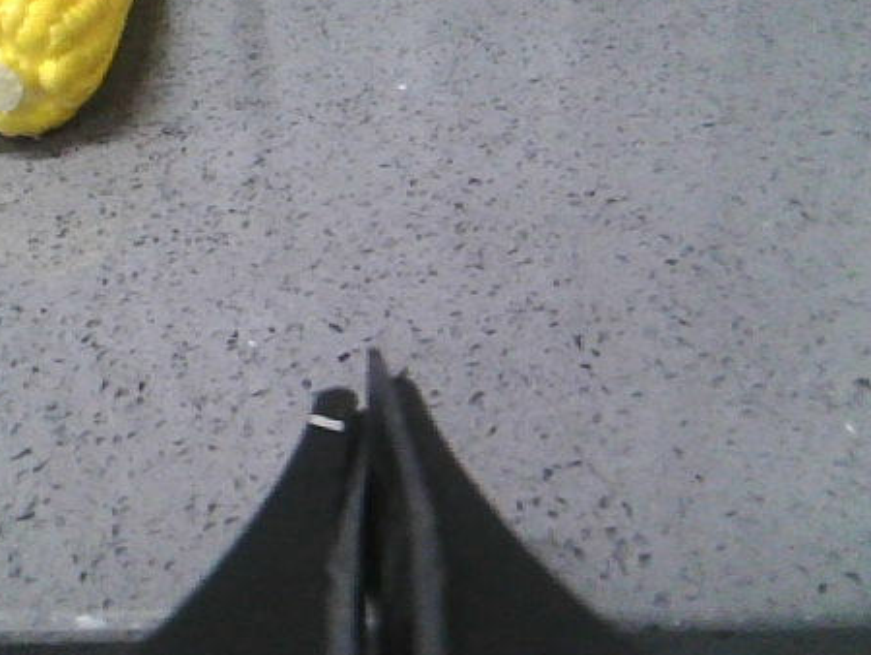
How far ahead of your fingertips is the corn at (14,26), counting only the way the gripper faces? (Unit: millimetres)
141 mm.

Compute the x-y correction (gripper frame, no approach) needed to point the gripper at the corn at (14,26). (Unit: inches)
3.5 in to the left, then 1.0 in up.

